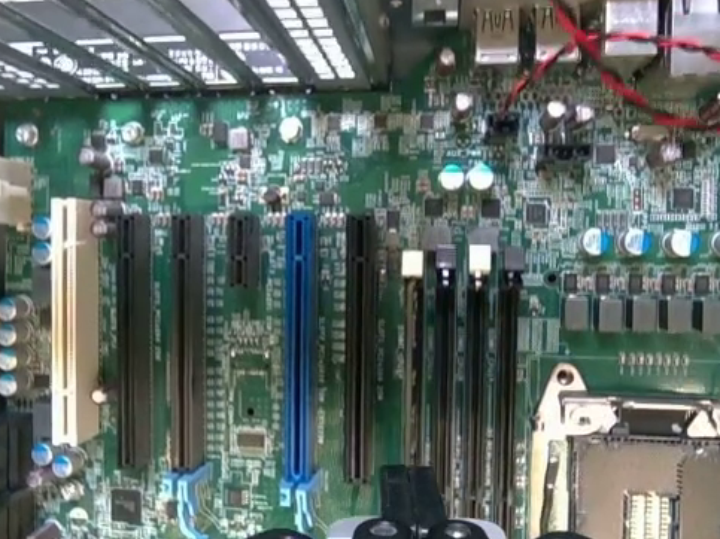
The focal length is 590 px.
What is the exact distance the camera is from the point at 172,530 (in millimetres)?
215

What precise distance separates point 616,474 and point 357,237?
0.115 meters

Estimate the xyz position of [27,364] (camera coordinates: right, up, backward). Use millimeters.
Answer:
(-124, -35, -218)

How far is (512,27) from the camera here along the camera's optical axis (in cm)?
17.7

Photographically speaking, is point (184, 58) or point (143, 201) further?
point (143, 201)

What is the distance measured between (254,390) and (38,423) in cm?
8.2

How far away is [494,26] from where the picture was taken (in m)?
0.177

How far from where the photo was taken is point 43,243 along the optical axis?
21.0 centimetres

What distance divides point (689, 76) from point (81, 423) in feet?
0.727

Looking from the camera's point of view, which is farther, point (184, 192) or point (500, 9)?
point (184, 192)

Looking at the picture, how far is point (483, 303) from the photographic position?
193 millimetres

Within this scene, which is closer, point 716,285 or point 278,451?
point 716,285

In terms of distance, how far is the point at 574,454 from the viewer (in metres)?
0.193

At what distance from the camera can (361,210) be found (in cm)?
20.2

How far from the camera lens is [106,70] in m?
0.186

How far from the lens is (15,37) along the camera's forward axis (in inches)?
6.14

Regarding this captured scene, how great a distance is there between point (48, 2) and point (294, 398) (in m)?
0.134

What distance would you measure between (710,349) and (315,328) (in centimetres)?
12.9

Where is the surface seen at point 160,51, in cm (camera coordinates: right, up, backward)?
(-5.8, 6.3, -16.8)

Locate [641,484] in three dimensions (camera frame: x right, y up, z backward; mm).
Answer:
(92, -70, -191)

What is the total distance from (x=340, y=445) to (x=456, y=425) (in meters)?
0.041
